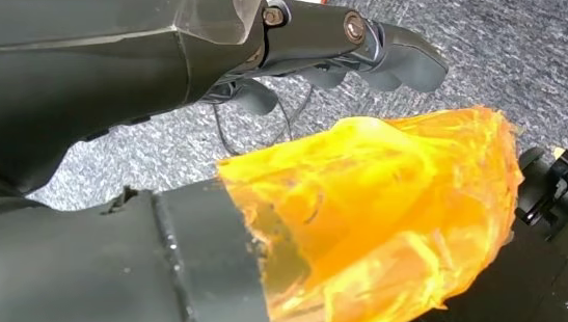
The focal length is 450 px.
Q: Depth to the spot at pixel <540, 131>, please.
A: 24.2 in
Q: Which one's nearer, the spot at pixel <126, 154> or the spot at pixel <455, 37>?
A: the spot at pixel <455, 37>
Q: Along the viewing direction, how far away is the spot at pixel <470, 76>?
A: 26.5 in
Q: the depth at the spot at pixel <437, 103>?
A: 27.7 in
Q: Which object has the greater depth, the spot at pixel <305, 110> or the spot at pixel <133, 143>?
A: the spot at pixel <133, 143>
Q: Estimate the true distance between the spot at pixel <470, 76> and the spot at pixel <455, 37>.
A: 2.6 in
